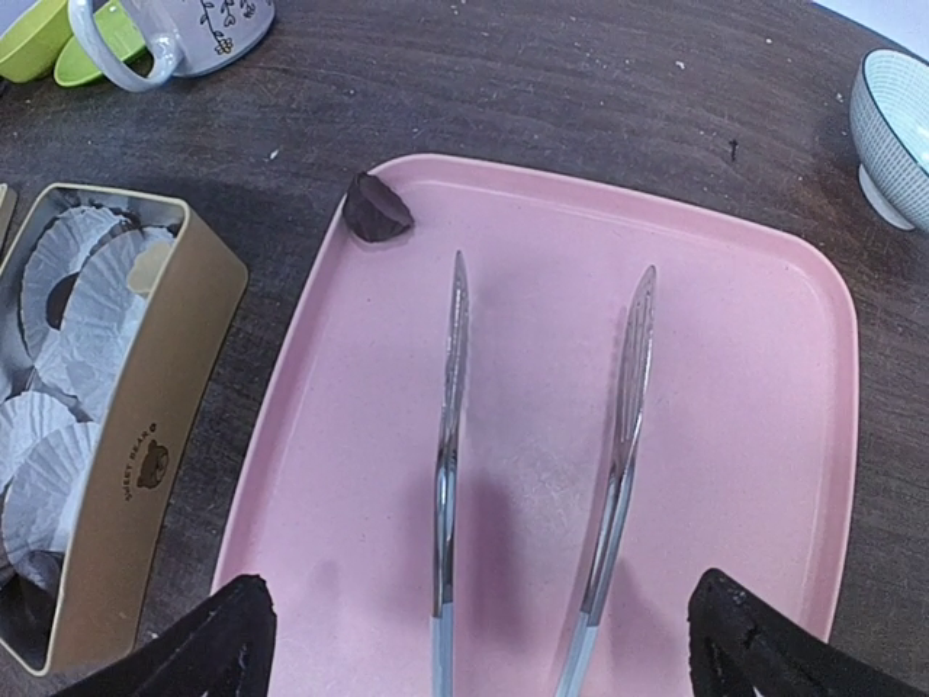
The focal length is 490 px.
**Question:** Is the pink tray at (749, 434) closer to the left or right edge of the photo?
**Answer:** right

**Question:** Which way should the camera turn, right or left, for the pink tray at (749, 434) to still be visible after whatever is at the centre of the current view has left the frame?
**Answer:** right

